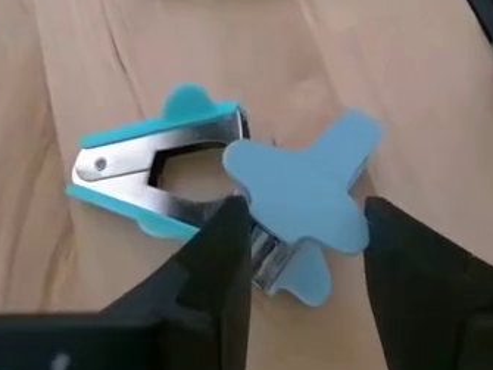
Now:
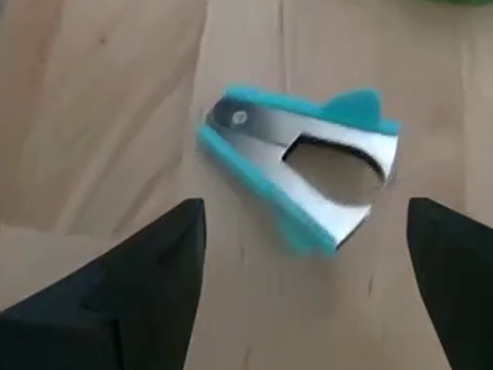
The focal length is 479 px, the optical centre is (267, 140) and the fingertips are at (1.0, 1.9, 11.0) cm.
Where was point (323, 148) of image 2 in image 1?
[184, 154]
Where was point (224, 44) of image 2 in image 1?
[73, 102]
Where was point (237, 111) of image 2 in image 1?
[96, 159]
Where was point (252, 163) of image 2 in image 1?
[125, 201]
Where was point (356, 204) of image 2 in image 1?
[230, 190]
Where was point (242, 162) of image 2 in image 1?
[116, 205]
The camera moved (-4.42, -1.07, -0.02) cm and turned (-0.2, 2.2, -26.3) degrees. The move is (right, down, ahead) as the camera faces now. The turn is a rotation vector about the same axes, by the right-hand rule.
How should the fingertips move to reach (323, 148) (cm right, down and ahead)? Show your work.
In image 1: (184, 154)
Lens distortion: small
Corrected for the turn = (184, 154) rotated by (0.2, -2.2, 26.3) degrees = (168, 110)
Disparity in x = 168 - 323 = -155 px
Pixels from centre = 168 - 267 = -99 px
Depth = (focal length * move right - pixels from centre * move ahead) / disparity = (479 * (-4.42) - (-99) * (-0.02)) / (-155) = (-2117.18 - 1.98) / (-155) = -2119.16 / (-155) = 13.7 cm
Right of the camera = (x - centre x) * depth / focal length = (323 - 267) * 13.7 / 479 = 1.6 cm
Down from the camera = (y - centre y) * depth / focal length = (148 - 140) * 13.7 / 479 = 0.2 cm
From the fingertips = (right, down, depth) - fingertips = (1.6, 0.2, 13.7) - (1.0, 1.9, 11.0) = (0.6, -1.7, 2.7) cm
Between the fingers? no
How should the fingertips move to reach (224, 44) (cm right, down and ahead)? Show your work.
In image 1: (73, 102)
Lens distortion: small
Corrected for the turn = (73, 102) rotated by (0.2, -2.2, 26.3) degrees = (90, 12)
Disparity in x = 90 - 224 = -134 px
Pixels from centre = 90 - 267 = -177 px
Depth = (focal length * move right - pixels from centre * move ahead) / disparity = (479 * (-4.42) - (-177) * (-0.02)) / (-134) = (-2117.18 - 3.54) / (-134) = -2120.72 / (-134) = 15.8 cm
Right of the camera = (x - centre x) * depth / focal length = (224 - 267) * 15.8 / 479 = -1.4 cm
Down from the camera = (y - centre y) * depth / focal length = (44 - 140) * 15.8 / 479 = -3.2 cm
From the fingertips = (right, down, depth) - fingertips = (-1.4, -3.2, 15.8) - (1.0, 1.9, 11.0) = (-2.4, -5.1, 4.8) cm
Between the fingers? no
